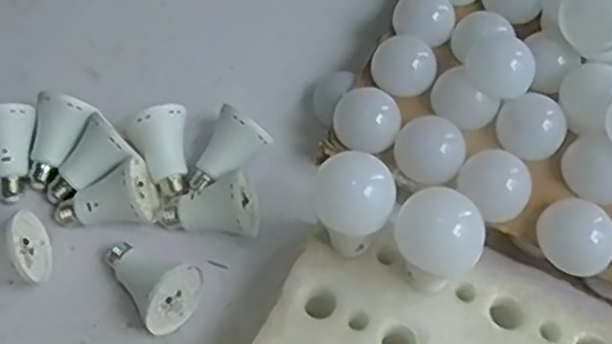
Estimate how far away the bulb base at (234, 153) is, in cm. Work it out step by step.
Edge pixels: (231, 105), (190, 194)
Physical span ~ 9.6 cm
Span in the image = sqrt((231 - 190)**2 + (194 - 105)**2) = 98 px
Focal length ~ 690 px
Depth = focal length * physical span / span in the image = 690 * 9.6 / 98 = 67.6 cm
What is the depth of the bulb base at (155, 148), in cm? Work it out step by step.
Edge pixels: (161, 104), (163, 196)
Physical span ~ 9.1 cm
Span in the image = sqrt((163 - 161)**2 + (196 - 104)**2) = 92 px
Depth = focal length * physical span / span in the image = 690 * 9.1 / 92 = 68.2 cm
